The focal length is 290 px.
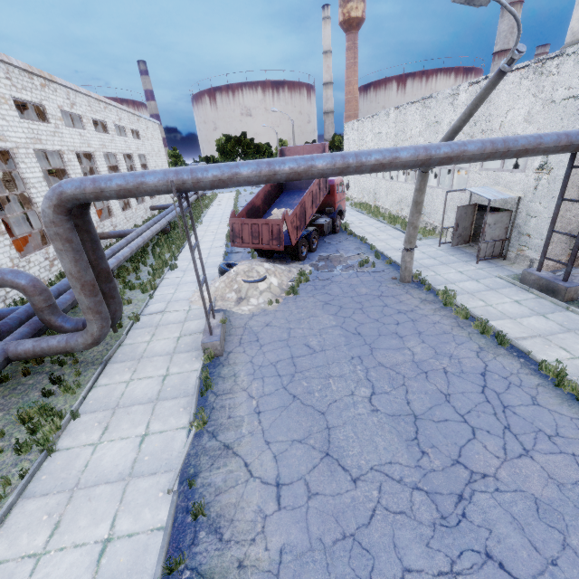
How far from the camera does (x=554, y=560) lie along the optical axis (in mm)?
4070

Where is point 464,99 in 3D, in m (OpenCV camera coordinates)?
(9.08, -9.88, 15.02)

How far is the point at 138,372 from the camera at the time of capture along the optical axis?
336 inches

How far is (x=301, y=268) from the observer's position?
13.7 metres

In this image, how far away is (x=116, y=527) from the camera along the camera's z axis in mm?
4906

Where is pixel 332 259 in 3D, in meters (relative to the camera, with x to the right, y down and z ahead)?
(2.38, -1.68, 16.02)

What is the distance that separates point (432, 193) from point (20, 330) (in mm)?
21380

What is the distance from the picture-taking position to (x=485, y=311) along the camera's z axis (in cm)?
996

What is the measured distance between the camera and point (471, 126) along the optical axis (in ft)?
48.5

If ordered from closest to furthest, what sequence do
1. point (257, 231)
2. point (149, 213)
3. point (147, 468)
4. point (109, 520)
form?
1. point (109, 520)
2. point (147, 468)
3. point (257, 231)
4. point (149, 213)

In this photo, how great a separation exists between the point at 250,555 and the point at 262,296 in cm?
855

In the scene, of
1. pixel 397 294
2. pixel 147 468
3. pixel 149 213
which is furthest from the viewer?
pixel 149 213

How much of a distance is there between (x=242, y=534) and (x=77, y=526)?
2.92 meters

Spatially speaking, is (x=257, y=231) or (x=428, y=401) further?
(x=257, y=231)

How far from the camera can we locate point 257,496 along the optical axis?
518 centimetres

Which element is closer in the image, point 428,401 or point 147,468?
point 147,468

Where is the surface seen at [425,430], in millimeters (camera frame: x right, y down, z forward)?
(2857, 2952, 6074)

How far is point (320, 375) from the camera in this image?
25.6 feet

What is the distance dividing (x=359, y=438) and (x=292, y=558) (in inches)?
94.3

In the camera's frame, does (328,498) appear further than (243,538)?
Yes

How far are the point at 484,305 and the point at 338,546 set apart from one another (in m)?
9.21

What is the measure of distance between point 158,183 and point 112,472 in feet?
20.7

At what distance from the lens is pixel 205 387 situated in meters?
7.53
